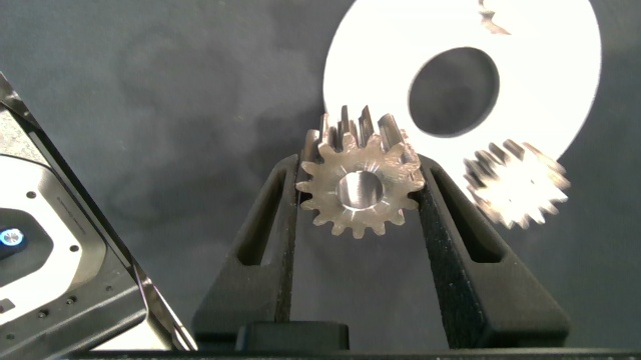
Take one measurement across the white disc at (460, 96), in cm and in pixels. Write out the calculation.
Real span: about 14.2 cm
Endpoints: (325, 96), (593, 96)
Span in the image = 593 - 325 = 268 px
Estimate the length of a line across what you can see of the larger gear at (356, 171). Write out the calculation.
Real span: about 3.9 cm
Endpoints: (301, 162), (424, 184)
Span in the image = sqrt((424 - 301)^2 + (184 - 162)^2) = 125 px
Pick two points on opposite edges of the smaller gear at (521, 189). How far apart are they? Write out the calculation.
Real span: about 4.7 cm
Endpoints: (496, 145), (541, 223)
Span in the image = sqrt((541 - 496)^2 + (223 - 145)^2) = 90 px
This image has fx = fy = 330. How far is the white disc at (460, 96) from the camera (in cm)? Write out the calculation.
Distance from the camera = focal length * real span / span in the image = 330 * 14.2 / 268 = 17.5 cm
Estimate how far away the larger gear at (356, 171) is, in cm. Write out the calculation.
Distance from the camera = focal length * real span / span in the image = 330 * 3.9 / 125 = 10.3 cm
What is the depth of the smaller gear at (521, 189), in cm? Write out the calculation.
Distance from the camera = focal length * real span / span in the image = 330 * 4.7 / 90 = 17.2 cm
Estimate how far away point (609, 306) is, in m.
0.236
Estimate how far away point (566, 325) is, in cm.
6.3
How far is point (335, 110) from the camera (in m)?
0.186
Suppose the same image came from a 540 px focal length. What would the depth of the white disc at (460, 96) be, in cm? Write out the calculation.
Distance from the camera = focal length * real span / span in the image = 540 * 14.2 / 268 = 28.6 cm
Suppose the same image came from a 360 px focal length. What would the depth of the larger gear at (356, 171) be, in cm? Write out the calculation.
Distance from the camera = focal length * real span / span in the image = 360 * 3.9 / 125 = 11.2 cm
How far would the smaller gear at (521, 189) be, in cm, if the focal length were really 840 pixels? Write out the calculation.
Distance from the camera = focal length * real span / span in the image = 840 * 4.7 / 90 = 43.9 cm
